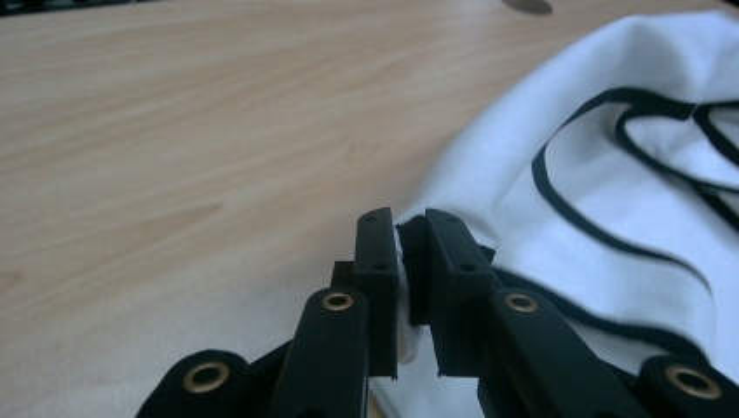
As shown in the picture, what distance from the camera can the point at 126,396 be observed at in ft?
0.379

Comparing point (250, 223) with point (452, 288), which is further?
point (250, 223)

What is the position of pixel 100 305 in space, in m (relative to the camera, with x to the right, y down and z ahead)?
(-0.094, 0.034, 0.132)

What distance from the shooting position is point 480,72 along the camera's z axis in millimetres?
259

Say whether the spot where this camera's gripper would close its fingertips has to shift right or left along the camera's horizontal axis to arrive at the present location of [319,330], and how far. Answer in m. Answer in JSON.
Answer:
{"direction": "left", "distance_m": 0.018}

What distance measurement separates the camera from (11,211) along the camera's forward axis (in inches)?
5.91

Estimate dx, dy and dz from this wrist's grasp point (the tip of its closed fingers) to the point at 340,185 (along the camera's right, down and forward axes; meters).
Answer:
(-0.023, -0.019, 0.066)

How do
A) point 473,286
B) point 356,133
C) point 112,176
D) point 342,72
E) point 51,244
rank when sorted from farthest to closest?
point 342,72 → point 356,133 → point 112,176 → point 51,244 → point 473,286

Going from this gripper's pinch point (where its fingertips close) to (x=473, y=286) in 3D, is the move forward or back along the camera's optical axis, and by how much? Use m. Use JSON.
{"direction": "back", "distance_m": 0.041}

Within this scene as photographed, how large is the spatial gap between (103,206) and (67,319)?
1.94 inches

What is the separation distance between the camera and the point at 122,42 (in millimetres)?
231

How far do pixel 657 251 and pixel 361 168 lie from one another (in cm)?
14.5

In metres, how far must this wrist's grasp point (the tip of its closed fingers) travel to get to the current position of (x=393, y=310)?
0.039

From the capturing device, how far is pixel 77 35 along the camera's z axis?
9.03 inches

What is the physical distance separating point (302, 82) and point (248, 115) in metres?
0.043

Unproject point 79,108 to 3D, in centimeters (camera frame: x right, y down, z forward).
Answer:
(-14.7, -5.1, 19.1)

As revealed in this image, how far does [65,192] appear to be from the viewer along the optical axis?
0.520 ft

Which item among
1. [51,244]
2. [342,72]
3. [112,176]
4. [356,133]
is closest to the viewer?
[51,244]

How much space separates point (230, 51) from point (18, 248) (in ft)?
0.514

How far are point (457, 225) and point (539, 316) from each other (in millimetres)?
34

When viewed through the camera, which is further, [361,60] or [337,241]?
[361,60]

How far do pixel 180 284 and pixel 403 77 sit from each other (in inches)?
7.03

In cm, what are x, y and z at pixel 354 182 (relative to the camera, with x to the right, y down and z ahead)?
(-0.7, -1.3, 18.2)

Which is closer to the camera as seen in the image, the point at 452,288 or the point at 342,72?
the point at 452,288

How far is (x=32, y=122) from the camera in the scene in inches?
7.11

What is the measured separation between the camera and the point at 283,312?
0.138 metres

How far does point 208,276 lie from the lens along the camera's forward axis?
5.64 inches
